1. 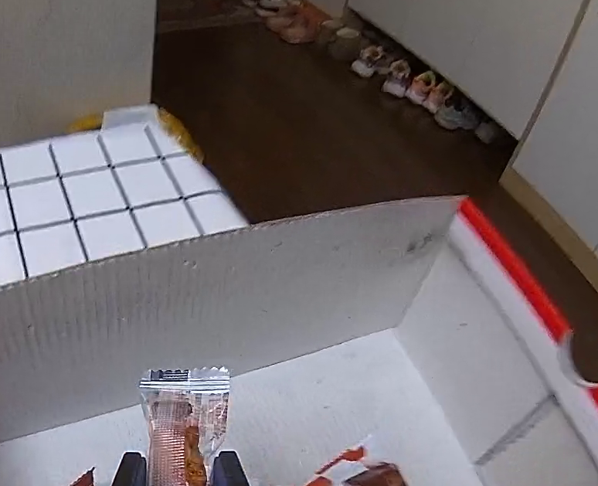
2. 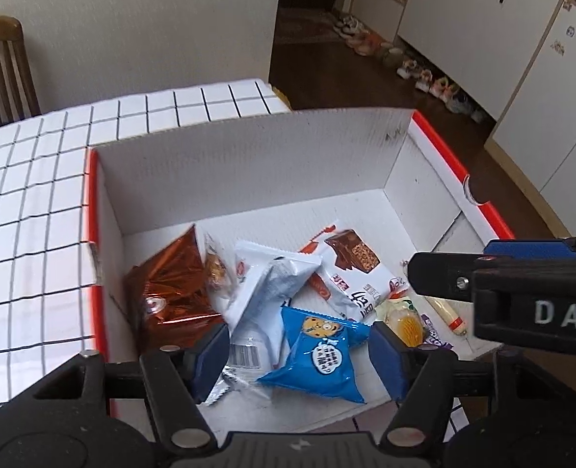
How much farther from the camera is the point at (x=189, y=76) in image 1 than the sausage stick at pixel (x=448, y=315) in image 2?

169 centimeters

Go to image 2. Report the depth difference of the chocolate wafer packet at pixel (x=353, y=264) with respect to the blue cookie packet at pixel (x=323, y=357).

7 centimeters

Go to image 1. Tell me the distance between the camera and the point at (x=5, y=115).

104 centimeters

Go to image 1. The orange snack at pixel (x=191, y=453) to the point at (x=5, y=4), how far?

103 centimeters

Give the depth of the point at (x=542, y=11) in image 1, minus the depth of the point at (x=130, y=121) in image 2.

118 centimeters

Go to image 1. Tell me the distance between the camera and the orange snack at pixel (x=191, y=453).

13 centimeters

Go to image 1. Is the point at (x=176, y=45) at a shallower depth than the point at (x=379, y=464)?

No

